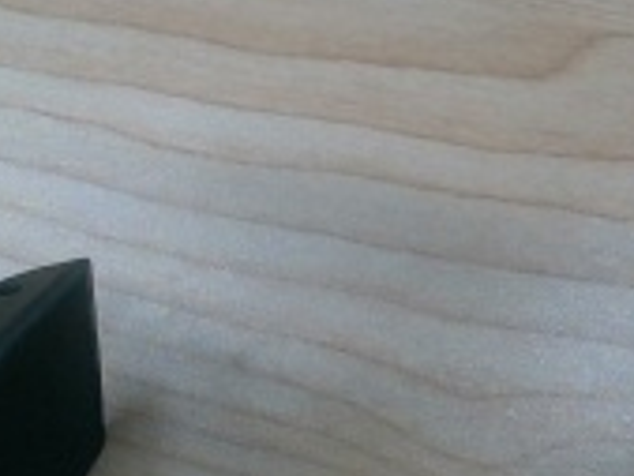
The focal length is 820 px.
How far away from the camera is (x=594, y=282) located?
0.406 feet

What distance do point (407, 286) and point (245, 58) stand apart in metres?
0.050

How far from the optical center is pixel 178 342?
4.85 inches

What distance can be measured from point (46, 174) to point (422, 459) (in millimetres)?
75

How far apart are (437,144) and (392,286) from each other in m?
0.026

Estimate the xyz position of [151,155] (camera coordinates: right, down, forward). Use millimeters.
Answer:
(-27, -13, 135)

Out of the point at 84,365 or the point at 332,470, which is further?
the point at 332,470

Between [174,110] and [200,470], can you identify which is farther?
[174,110]

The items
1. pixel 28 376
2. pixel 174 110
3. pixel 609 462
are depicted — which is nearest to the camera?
pixel 28 376

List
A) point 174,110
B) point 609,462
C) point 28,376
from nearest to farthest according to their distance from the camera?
point 28,376 → point 609,462 → point 174,110

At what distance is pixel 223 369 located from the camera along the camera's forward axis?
121mm

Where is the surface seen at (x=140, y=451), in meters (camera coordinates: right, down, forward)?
(-0.025, 0.031, 0.118)

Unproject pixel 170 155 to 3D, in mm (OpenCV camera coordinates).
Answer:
(-24, -13, 135)

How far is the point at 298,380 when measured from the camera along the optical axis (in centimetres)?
12.0

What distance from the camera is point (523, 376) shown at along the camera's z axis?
0.390 ft

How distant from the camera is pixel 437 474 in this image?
114 mm

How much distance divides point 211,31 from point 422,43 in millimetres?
37

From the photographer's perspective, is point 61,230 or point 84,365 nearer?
point 84,365

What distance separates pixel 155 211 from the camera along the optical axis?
0.131 m

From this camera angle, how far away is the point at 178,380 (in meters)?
0.121

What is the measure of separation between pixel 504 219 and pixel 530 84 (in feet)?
0.085

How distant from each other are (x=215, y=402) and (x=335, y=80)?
5.8 cm

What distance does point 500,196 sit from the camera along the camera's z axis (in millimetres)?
130
